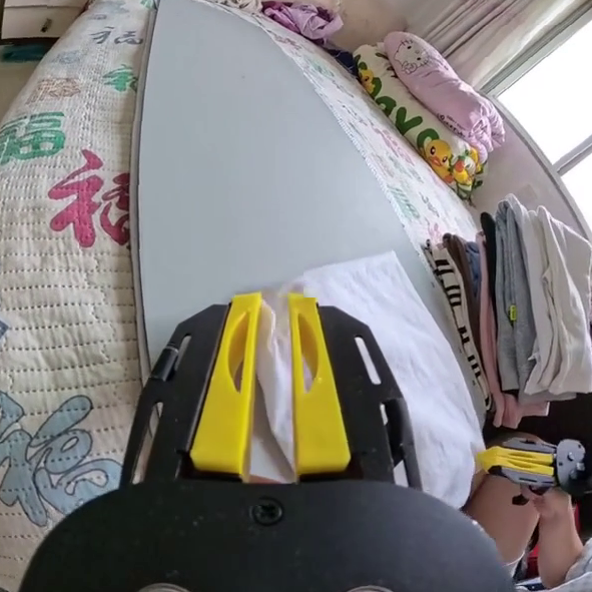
Depth check: is the spot at pixel (120, 120) in front of the spot at pixel (82, 205) from the camera's point of view?
Answer: no
Depth check: is the spot at pixel (264, 191) in front of the spot at pixel (496, 319) from the camera's point of view?
Answer: yes
Depth check: is the spot at pixel (409, 258) in front of the spot at pixel (310, 235) from the camera's point of view?
Answer: no
Camera distance of the spot at pixel (208, 265)? (in centimeters) A rough figure will do.
Answer: 21 cm
Next, the distance between the spot at pixel (120, 120) and the spot at pixel (496, 319). (in centimeters) A rough figure will do.
Answer: 70 cm
dist the spot at pixel (82, 205) to the spot at pixel (208, 265)? (in centimeters) A rough figure will do.
Answer: 12 cm
